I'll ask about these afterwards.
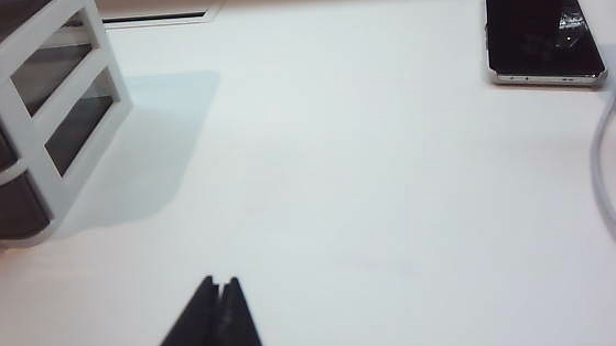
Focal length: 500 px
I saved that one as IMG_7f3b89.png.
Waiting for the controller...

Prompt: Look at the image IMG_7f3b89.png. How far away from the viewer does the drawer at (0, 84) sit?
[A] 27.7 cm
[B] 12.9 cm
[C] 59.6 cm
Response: A

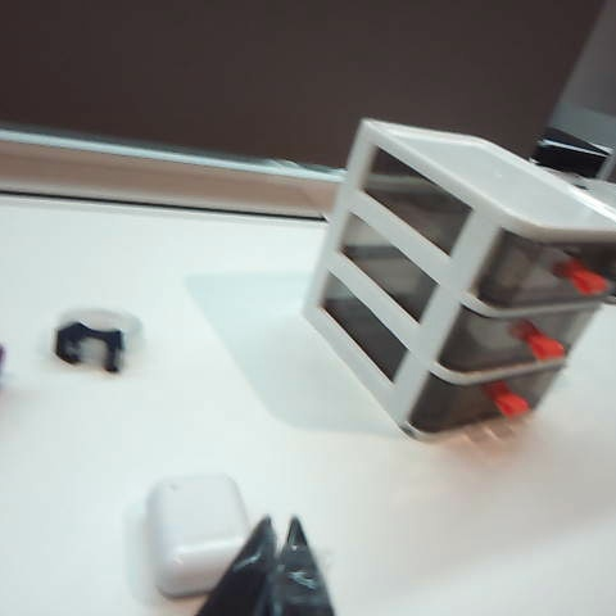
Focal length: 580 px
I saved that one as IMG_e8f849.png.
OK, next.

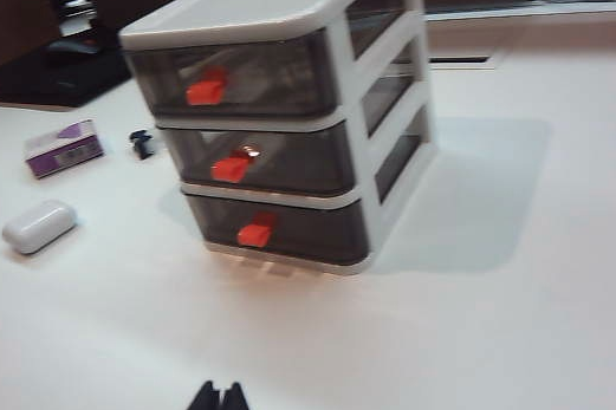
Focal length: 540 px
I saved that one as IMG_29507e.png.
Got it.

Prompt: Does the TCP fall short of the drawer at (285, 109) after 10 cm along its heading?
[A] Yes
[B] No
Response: A

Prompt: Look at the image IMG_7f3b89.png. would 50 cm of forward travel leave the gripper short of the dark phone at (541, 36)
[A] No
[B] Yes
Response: A

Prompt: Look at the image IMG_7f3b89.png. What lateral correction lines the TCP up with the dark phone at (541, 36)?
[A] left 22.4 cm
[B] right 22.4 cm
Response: B

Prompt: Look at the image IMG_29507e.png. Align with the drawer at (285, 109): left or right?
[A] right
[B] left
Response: A

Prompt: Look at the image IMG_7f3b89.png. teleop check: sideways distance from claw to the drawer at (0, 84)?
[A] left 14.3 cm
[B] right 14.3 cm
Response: A

